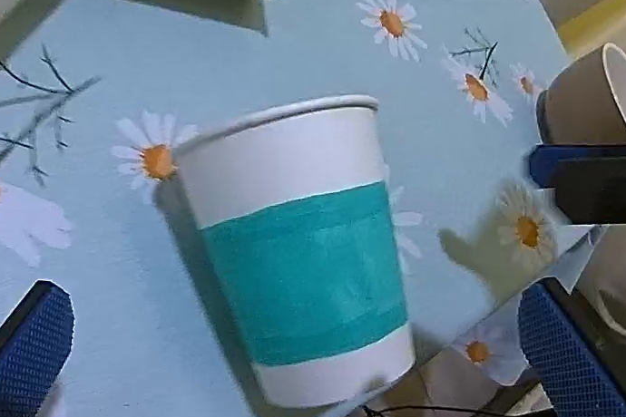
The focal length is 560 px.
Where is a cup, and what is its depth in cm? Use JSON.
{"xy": [284, 189], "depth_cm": 15.7}
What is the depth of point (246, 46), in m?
0.26
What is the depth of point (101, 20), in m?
0.22
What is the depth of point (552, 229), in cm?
34.8
